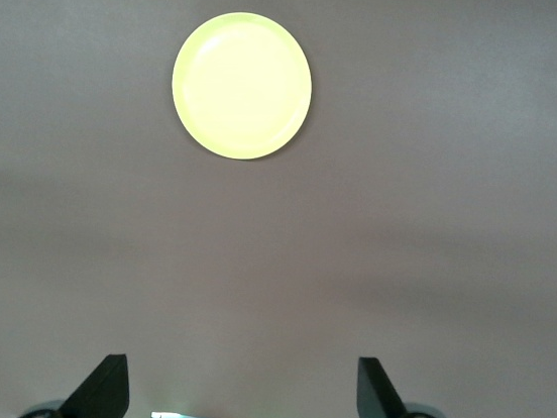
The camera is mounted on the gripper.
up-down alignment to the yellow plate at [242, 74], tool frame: Up: 22 centimetres.
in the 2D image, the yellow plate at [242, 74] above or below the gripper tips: Above.
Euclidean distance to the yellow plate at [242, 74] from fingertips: 45 centimetres.
